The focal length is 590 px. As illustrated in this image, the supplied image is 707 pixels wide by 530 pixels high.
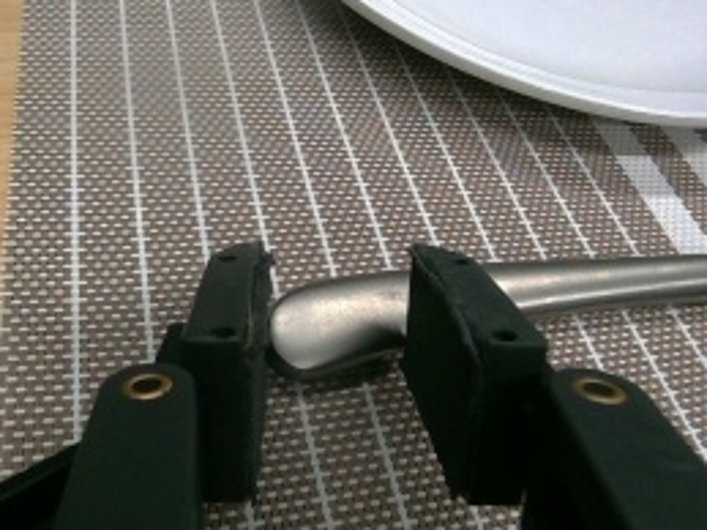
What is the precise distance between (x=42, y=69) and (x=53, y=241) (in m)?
0.053

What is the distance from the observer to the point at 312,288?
0.101m

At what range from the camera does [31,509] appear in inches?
2.41

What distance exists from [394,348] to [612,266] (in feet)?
0.214

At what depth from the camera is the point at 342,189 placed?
13.9 centimetres

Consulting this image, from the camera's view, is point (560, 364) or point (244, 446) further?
point (560, 364)

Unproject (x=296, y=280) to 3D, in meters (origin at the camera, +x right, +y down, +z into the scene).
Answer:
(-0.012, 0.003, 0.118)

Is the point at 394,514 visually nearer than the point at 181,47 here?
Yes

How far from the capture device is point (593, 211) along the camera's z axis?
0.513 ft

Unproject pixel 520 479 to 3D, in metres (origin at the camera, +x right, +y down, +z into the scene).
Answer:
(0.021, 0.027, 0.078)

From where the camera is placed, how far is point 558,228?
0.491 ft

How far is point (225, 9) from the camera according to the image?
0.547 ft

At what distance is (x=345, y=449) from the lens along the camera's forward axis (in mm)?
105

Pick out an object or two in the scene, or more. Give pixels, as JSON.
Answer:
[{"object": "knife", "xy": [522, 293]}]

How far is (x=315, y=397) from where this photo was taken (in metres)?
0.104

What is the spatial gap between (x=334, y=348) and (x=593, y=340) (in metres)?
0.060

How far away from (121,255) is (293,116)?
5.9 cm

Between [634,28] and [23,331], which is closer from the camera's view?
[23,331]
